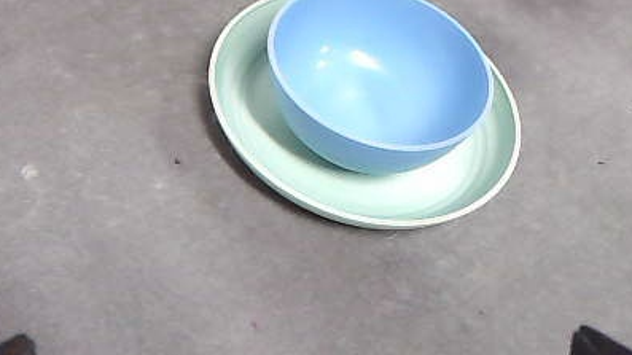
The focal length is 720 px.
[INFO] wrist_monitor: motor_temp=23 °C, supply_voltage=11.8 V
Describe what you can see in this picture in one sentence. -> A glossy blue bowl sits in a pale green plate or shallow dish on a grey surface, with dark gripper tips at the bottom corners.
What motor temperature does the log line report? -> 23 °C
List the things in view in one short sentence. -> I can see a blue bowl, a pale green dish, a grey surface and the dark tips of my gripper.
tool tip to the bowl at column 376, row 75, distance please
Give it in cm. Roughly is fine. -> Around 37 centimeters, I'd say.
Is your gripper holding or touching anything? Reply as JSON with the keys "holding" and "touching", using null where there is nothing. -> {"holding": null, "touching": null}
